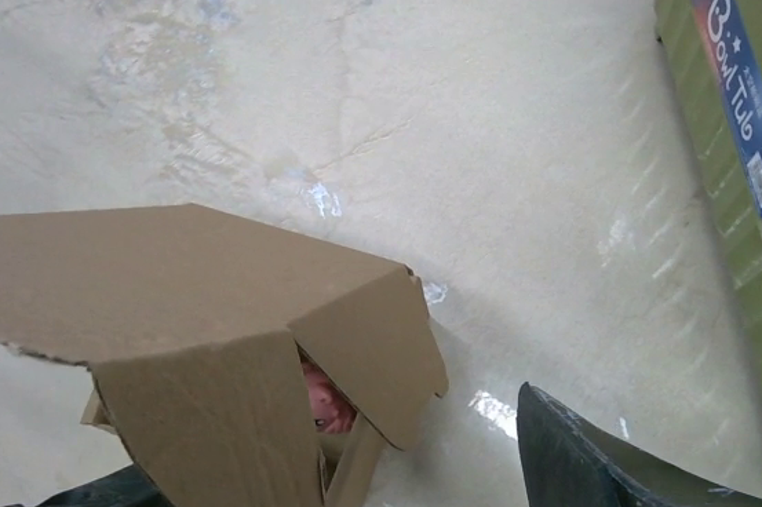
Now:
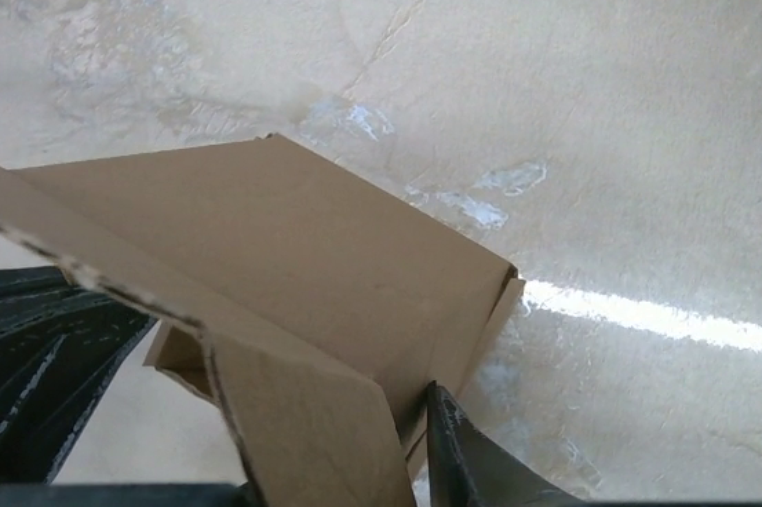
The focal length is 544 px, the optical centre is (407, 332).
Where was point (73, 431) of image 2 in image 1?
moved
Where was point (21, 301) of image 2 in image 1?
moved
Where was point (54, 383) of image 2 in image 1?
moved
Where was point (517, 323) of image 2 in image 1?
hidden
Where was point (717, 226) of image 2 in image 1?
[562, 396]
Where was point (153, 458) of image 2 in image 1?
[20, 406]
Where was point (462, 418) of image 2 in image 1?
on the gripper
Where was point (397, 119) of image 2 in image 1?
[347, 207]
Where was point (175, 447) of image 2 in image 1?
[44, 404]
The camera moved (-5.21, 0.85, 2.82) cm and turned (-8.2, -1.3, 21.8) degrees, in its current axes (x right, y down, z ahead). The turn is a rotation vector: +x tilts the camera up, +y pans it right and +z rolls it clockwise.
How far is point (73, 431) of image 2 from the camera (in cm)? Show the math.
Match in image 1: it moved, so can't triangulate
Depth: about 16.3 cm
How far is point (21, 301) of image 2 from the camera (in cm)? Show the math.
Match in image 1: it moved, so can't triangulate
Depth: about 14.4 cm
